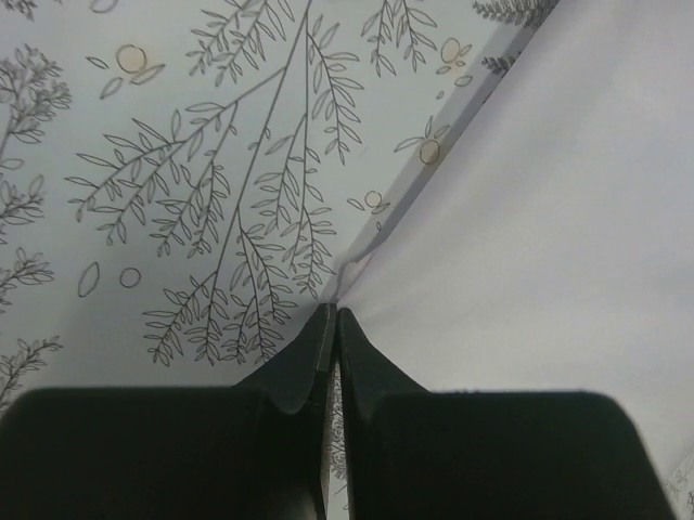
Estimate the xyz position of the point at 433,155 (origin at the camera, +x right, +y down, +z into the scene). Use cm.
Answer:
(3.4, -3.8, 15.1)

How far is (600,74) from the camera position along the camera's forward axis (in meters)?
0.154

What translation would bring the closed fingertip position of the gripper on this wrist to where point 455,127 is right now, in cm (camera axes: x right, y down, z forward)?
(4.3, -6.7, 0.1)

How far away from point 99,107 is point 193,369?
8.5 cm

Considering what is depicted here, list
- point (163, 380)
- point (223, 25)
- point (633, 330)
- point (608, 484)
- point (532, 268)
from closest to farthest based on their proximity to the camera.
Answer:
point (608, 484), point (223, 25), point (163, 380), point (532, 268), point (633, 330)

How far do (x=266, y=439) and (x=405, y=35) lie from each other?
0.448ft

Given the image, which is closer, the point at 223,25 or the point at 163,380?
the point at 223,25

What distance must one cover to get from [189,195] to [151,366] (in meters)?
0.057

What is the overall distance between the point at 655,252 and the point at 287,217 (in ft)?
0.527

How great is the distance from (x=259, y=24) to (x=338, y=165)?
0.047 m

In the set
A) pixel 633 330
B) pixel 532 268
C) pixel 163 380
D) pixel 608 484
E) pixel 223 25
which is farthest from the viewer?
pixel 633 330

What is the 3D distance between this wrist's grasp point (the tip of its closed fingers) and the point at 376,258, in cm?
2.5

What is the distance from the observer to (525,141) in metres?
0.154

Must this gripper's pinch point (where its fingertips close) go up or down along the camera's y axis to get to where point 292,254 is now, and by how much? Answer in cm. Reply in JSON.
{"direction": "up", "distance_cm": 2.1}

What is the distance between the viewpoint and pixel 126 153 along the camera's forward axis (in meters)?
0.120

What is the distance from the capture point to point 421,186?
0.500ft

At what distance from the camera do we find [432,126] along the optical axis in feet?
0.484

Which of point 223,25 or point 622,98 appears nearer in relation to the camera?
point 223,25

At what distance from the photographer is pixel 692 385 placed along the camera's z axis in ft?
0.698

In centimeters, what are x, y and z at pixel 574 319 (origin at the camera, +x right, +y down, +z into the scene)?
(10.1, 2.4, 18.1)

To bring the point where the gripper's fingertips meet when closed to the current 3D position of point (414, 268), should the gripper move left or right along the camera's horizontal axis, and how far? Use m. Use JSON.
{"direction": "right", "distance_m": 0.029}

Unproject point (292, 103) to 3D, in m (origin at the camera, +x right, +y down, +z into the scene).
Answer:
(-0.014, -0.049, 0.131)

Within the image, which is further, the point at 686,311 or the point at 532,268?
the point at 686,311

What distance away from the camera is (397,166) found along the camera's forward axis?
14.7cm

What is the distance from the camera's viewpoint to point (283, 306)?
0.147m

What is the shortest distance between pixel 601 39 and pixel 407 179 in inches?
3.40

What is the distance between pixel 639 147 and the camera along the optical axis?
16.7 cm
